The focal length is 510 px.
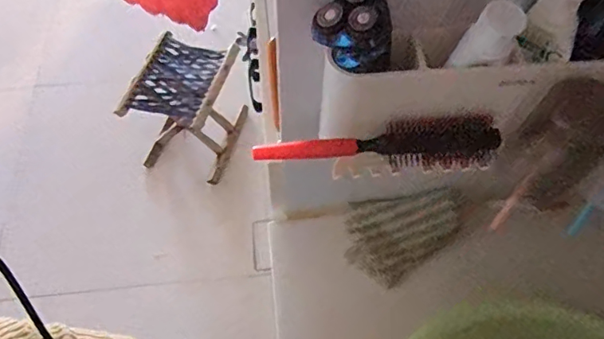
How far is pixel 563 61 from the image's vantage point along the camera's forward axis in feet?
1.31

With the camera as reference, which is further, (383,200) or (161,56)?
(161,56)

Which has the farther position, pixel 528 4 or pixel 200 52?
pixel 200 52

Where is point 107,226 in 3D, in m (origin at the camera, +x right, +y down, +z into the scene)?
(-0.627, 0.184, 1.653)

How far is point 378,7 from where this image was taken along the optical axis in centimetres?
35.3

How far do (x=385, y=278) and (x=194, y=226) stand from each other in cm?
106.2

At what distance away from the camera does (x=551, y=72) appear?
403 mm

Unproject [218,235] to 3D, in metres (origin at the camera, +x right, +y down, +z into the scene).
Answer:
(-0.258, 0.203, 1.582)

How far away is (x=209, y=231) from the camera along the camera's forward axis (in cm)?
159.2

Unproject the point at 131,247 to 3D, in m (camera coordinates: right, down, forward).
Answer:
(-0.526, 0.243, 1.582)

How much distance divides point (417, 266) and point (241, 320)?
38.51 inches

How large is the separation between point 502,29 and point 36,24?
2122 mm

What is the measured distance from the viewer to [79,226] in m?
1.67

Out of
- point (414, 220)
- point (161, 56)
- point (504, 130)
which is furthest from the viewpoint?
point (161, 56)

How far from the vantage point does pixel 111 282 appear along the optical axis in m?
1.50

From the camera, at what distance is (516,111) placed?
16.85 inches

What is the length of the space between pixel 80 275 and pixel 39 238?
256 mm

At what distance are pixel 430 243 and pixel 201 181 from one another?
1127mm

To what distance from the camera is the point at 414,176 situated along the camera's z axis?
65.5 centimetres

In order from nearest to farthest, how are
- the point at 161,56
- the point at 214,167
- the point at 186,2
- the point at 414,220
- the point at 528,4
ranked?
the point at 186,2
the point at 528,4
the point at 414,220
the point at 161,56
the point at 214,167

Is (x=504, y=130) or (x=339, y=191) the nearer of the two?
(x=504, y=130)

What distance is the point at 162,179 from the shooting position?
5.535 feet

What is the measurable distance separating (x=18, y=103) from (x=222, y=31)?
79.5 cm
